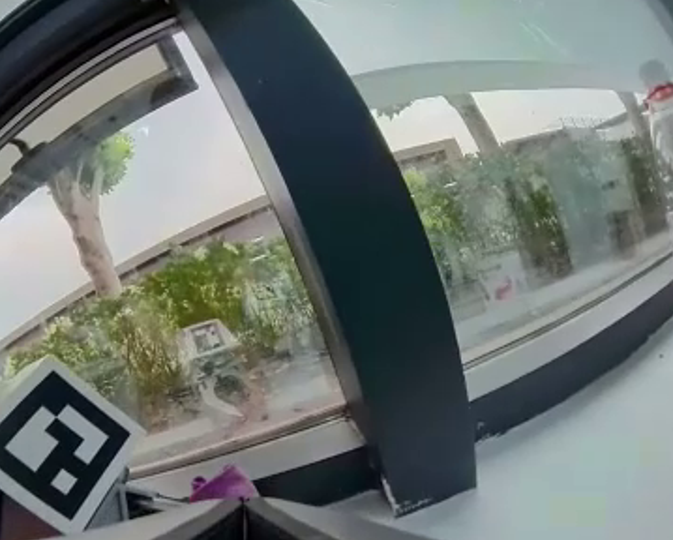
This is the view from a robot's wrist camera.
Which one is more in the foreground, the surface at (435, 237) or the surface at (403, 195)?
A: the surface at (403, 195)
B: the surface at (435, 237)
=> A
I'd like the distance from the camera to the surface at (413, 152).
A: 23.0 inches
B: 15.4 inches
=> B
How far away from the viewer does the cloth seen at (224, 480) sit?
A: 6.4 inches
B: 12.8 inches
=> A
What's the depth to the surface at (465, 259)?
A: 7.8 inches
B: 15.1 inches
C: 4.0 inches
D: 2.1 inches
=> B
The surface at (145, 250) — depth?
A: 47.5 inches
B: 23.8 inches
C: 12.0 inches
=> C
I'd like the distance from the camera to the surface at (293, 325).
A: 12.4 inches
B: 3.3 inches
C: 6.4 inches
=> A
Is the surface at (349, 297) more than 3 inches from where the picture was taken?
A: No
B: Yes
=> B
